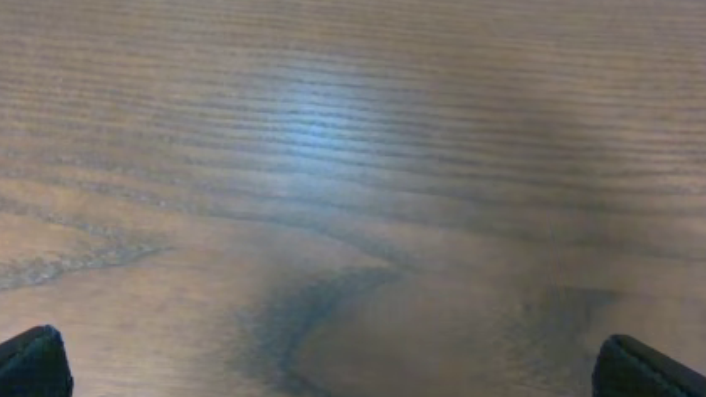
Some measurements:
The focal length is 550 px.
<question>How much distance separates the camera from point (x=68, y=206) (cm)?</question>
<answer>18.9 centimetres</answer>
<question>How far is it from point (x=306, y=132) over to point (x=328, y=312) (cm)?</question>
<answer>7.0 centimetres</answer>
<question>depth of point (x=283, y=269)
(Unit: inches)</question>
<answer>7.4 inches</answer>
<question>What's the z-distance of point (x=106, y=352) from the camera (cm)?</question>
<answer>17.0 centimetres</answer>
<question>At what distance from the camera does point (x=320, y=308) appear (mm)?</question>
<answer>183 millimetres</answer>
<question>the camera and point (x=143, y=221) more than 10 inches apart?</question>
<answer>nope</answer>
